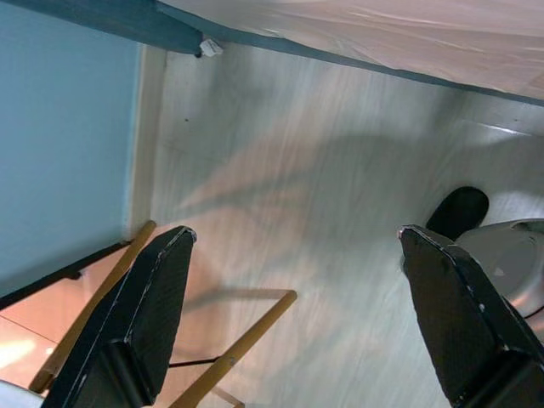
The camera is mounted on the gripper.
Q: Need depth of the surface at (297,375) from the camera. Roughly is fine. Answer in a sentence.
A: The camera is 78 cm from the surface at (297,375).
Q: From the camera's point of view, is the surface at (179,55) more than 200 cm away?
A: No
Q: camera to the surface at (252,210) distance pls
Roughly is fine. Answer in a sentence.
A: It's roughly 72 cm from the lens.
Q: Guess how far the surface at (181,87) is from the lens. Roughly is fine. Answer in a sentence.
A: That's 71 cm.
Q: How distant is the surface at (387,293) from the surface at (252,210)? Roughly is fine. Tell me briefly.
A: Looks like 31 cm.
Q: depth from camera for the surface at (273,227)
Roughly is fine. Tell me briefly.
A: About 72 cm.
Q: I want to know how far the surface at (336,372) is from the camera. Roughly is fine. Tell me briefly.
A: 75 cm.
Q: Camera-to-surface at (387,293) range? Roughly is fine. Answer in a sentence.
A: Its depth is about 67 cm.
